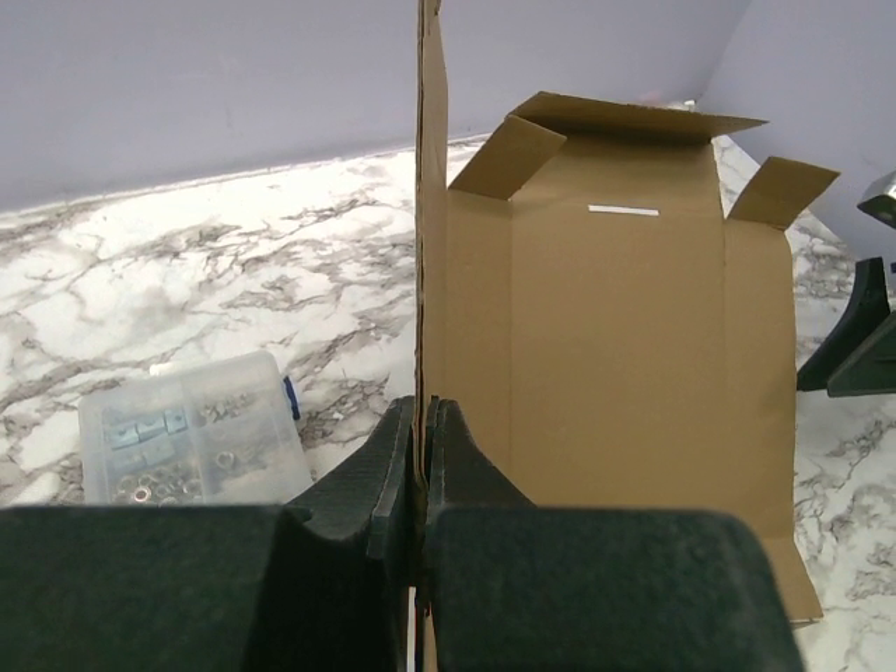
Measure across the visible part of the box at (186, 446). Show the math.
Physical size ~ 14.6 cm
Endpoints: (84, 472), (292, 421)
Apparent size = sqrt((292 - 84)**2 + (472 - 421)**2) = 214 px
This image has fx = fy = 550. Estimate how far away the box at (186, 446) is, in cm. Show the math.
Depth = focal length * physical size / apparent size = 550 * 14.6 / 214 = 37.5 cm
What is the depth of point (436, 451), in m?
0.104
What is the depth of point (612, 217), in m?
0.377
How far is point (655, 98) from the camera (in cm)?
79.4
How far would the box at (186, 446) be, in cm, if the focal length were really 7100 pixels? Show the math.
Depth = focal length * physical size / apparent size = 7100 * 14.6 / 214 = 484.4 cm
